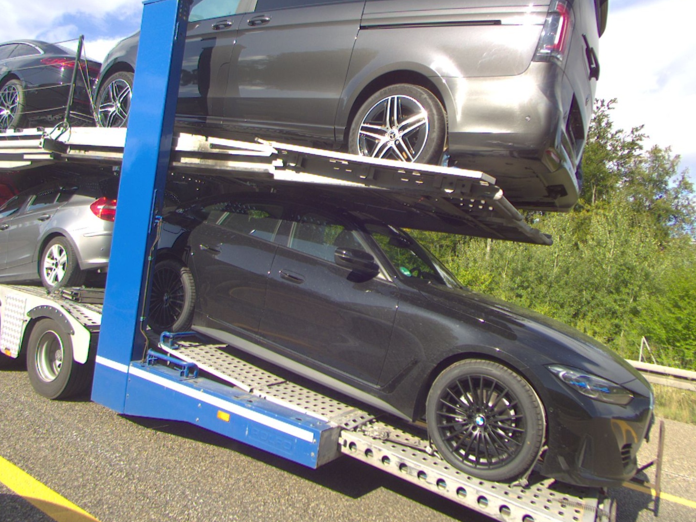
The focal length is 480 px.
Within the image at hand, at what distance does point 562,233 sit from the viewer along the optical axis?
3776 millimetres

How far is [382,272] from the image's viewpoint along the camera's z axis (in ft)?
10.0

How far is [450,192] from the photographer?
9.19 feet

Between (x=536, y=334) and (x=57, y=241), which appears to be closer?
(x=536, y=334)

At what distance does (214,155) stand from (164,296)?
1.14 m

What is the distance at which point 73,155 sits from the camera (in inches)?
188

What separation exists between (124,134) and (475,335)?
3.52 metres

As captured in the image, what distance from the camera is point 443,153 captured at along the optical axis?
9.96ft

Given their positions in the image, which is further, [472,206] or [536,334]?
[472,206]

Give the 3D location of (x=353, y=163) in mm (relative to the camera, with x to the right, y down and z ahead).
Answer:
(34, -620, 3152)

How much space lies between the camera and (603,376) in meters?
2.56

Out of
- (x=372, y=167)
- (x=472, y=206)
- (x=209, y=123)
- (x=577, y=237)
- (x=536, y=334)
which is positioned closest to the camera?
(x=536, y=334)

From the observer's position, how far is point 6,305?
4.86 m

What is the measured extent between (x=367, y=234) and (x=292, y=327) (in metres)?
0.84

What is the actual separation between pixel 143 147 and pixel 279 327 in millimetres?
2055

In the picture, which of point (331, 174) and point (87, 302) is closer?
point (331, 174)

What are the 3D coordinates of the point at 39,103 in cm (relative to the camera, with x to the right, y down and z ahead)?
(-359, -176, 557)

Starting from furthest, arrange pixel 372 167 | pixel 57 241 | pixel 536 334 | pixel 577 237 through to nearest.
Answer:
pixel 57 241, pixel 577 237, pixel 372 167, pixel 536 334

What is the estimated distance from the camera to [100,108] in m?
5.47

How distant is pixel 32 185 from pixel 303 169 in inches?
204

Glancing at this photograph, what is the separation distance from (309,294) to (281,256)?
0.42 m

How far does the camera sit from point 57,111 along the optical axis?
17.4ft

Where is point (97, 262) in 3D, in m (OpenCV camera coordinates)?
(-2.57, 0.02, 4.88)
